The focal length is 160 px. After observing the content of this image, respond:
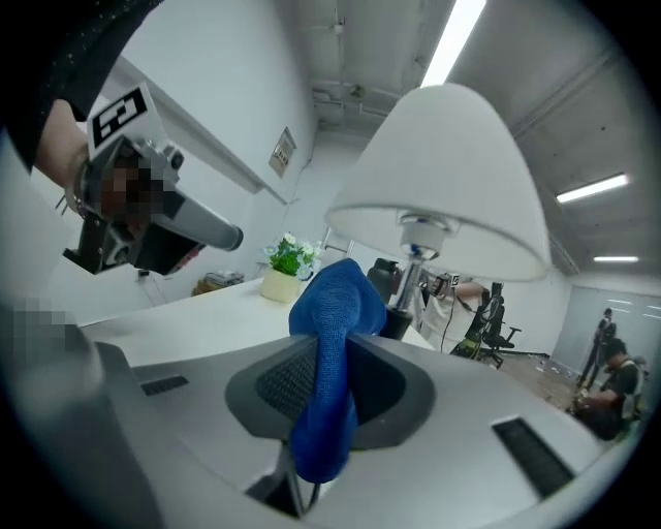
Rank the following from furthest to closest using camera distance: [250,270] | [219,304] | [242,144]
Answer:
[250,270] > [242,144] > [219,304]

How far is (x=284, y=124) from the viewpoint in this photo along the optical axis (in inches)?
59.86

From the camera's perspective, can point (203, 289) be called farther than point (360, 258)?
No

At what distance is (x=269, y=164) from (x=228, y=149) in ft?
2.14

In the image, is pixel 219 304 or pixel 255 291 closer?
pixel 219 304

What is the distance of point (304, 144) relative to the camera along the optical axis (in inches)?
85.33

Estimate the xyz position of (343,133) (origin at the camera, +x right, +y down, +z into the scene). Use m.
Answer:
(0.201, -2.338, 2.425)

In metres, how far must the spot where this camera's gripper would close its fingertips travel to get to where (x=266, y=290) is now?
0.36

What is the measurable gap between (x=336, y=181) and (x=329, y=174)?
0.582 feet

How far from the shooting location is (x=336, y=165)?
2.45m

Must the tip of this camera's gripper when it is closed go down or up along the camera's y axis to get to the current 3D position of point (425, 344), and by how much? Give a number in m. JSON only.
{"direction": "down", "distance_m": 0.201}

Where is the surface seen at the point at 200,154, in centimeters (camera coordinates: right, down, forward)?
(-106.6, -86.0, 89.8)

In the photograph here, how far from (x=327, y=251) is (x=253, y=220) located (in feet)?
3.79

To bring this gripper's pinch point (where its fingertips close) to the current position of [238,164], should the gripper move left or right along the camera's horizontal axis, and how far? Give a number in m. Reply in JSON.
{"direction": "left", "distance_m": 0.943}

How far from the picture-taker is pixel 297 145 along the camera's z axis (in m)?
2.01

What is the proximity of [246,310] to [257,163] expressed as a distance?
171.4 centimetres

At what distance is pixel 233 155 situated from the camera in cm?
110.5

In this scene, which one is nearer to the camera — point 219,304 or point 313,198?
point 219,304

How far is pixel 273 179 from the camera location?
71.59 inches

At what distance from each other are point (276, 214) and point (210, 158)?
1390 mm

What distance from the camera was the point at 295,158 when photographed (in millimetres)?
2142

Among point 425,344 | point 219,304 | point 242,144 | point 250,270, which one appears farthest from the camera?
point 250,270

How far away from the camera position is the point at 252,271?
2.23 metres

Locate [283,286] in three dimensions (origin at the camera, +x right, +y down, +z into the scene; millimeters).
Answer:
(-136, 73, 422)

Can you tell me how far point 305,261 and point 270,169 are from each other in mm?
1803

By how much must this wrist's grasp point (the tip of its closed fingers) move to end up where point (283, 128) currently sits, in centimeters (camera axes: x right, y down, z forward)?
(-59.4, -167.3, 143.6)

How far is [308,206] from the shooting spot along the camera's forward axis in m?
2.50
